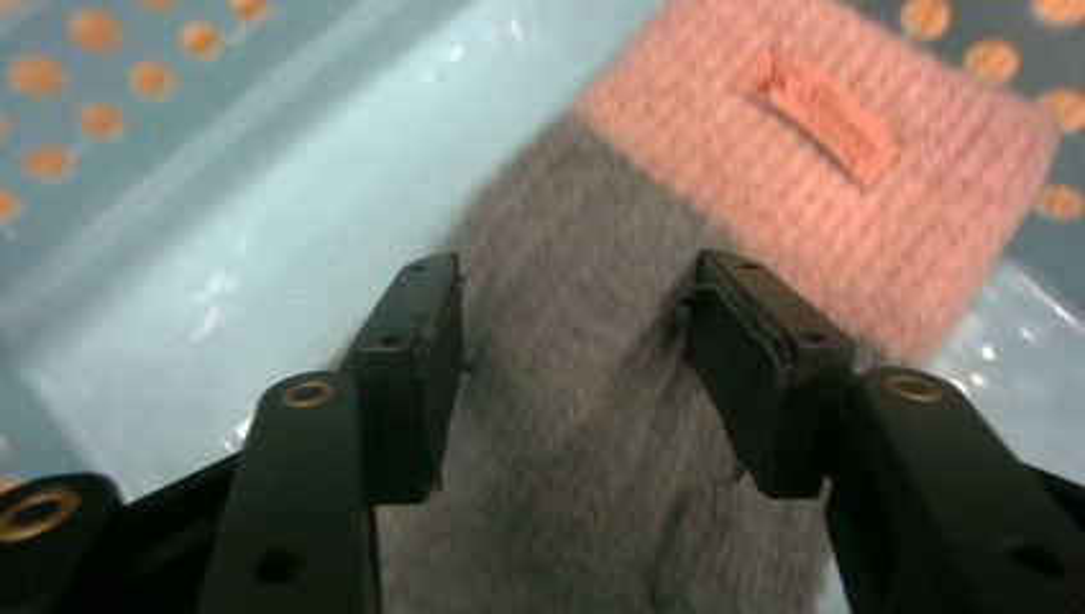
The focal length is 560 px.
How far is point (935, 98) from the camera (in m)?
0.105
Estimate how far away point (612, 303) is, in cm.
10.4
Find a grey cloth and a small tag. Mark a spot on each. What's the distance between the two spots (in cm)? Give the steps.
Grey cloth: pixel (564, 423), depth: about 10.1 cm
Small tag: pixel (825, 116), depth: about 10.4 cm
Gap across the image: about 7.5 cm
Depth gap = 10.4 - 10.1 = 0.3 cm
Total distance = sqrt(gap across the image^2 + depth gap^2) = sqrt(7.5^2 + 0.3^2) = 7.5 cm
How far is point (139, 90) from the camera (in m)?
0.131
